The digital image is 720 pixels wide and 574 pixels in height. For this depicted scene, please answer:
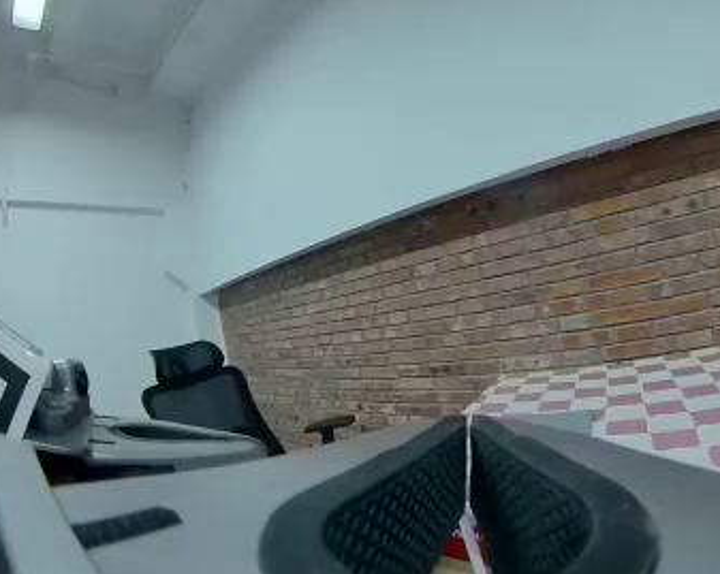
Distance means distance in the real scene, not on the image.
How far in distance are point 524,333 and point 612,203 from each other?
532mm

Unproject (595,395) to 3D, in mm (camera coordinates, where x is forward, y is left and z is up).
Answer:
(657, -568, -297)

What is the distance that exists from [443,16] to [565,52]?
1.744 ft

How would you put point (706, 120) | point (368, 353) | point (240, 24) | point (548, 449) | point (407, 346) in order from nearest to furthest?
point (548, 449) → point (706, 120) → point (407, 346) → point (368, 353) → point (240, 24)

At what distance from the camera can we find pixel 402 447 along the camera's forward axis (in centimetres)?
8.9

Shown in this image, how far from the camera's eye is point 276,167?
1734 millimetres

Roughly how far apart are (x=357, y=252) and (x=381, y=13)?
3.628 feet

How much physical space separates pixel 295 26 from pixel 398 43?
2.959ft

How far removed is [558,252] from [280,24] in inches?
83.16

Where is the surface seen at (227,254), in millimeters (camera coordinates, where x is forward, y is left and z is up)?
(2192, 877, 198)

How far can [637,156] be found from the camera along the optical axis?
68.3 cm

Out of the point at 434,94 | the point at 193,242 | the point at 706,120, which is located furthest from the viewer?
the point at 193,242

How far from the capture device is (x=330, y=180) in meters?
1.43

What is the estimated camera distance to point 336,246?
164.0 centimetres

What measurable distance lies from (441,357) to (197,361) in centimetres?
106.3

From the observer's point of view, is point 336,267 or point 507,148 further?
point 336,267

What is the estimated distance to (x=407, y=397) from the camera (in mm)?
1406

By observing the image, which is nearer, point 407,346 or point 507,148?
point 507,148

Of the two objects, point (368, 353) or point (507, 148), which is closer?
point (507, 148)

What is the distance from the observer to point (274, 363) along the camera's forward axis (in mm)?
2152

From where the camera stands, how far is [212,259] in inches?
93.55

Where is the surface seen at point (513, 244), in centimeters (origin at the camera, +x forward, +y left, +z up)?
(101.0, -51.8, 14.3)

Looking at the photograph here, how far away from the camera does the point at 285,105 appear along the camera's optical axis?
5.484ft
